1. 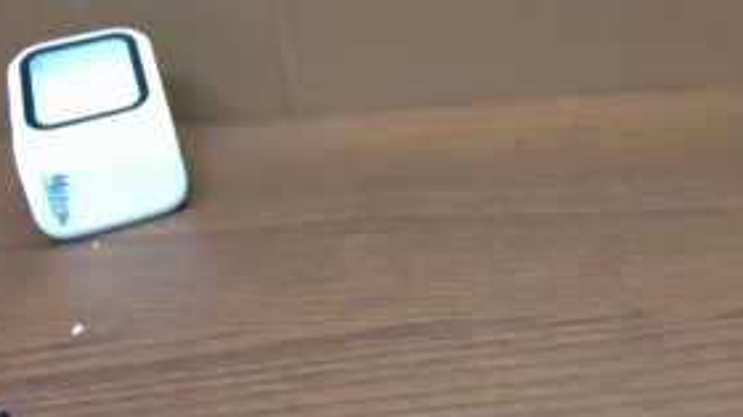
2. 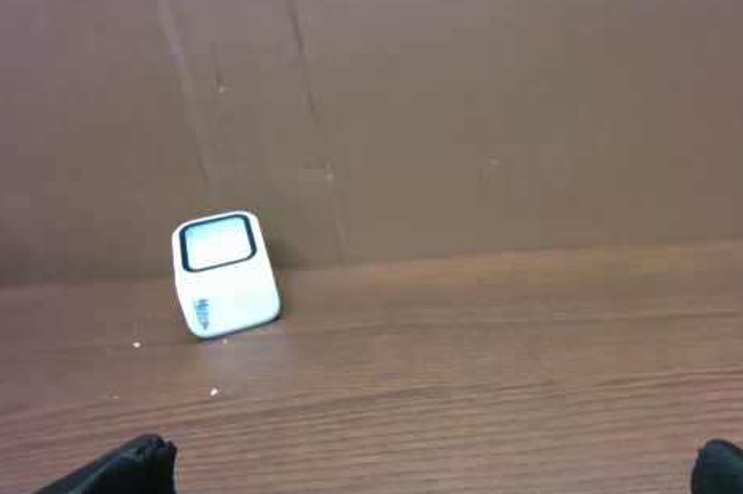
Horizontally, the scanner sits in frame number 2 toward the left.
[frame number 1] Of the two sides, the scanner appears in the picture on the left.
